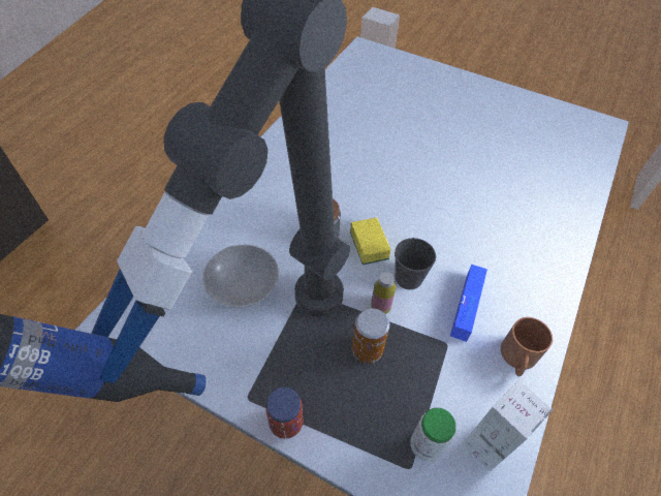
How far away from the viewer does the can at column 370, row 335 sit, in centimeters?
93.8 cm
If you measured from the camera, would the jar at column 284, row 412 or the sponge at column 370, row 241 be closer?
the jar
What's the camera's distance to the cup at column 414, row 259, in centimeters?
116.0 cm
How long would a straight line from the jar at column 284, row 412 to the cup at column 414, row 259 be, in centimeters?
47.9 cm
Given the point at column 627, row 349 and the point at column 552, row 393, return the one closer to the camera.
the point at column 552, row 393
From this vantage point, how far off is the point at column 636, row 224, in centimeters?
222.4 cm
